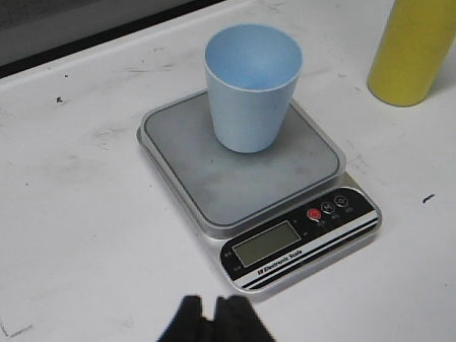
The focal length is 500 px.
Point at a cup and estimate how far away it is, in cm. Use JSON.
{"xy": [254, 59], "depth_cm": 41.2}
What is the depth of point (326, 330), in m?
0.384
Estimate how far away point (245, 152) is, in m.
0.428
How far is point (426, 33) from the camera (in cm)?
44.8
